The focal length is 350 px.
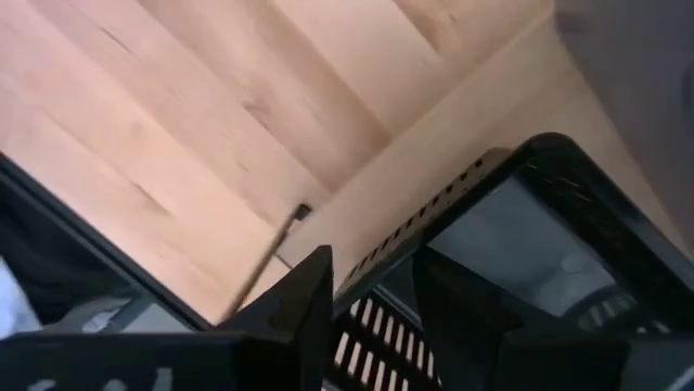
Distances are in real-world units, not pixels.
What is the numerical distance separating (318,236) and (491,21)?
128 millimetres

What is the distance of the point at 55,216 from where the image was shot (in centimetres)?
25.0

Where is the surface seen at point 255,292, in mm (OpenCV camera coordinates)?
(-63, 67, 249)

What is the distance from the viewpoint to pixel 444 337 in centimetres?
8.2

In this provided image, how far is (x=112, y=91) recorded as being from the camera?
205mm

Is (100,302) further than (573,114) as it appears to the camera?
Yes

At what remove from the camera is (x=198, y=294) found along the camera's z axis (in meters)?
0.260

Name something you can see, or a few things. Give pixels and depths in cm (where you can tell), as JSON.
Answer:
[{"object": "slatted side wall", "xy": [374, 319]}, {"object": "shelf board", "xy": [477, 153], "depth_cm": 14.1}]

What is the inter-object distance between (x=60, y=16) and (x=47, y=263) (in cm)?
40.3

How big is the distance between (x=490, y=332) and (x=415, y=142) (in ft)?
0.310

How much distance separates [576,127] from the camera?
0.431 ft

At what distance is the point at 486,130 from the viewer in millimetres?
137

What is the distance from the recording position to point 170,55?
19.1 centimetres

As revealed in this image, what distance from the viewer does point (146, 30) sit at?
187 millimetres

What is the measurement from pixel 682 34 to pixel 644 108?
0.024 meters

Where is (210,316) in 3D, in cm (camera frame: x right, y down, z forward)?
(-10.2, 9.1, 26.8)

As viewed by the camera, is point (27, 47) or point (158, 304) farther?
point (158, 304)

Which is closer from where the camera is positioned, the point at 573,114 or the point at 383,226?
the point at 573,114
